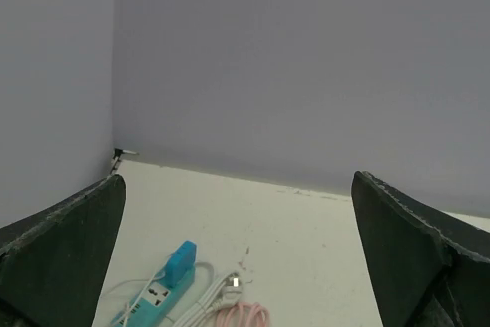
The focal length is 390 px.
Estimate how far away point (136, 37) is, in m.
0.788
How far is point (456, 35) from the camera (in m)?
0.761
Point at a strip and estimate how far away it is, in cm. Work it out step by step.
Location: (145, 312)
Endpoints: (144, 286), (172, 308)
Apparent span = sqrt((172 - 144)^2 + (308 - 286)^2) = 36 px
True span ≈ 5.8 cm
Distance from the camera = focal length * true span / apparent span = 390 * 5.8 / 36 = 62.8 cm
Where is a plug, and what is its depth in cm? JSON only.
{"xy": [178, 261], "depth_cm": 60.7}
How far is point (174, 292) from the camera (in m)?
0.622
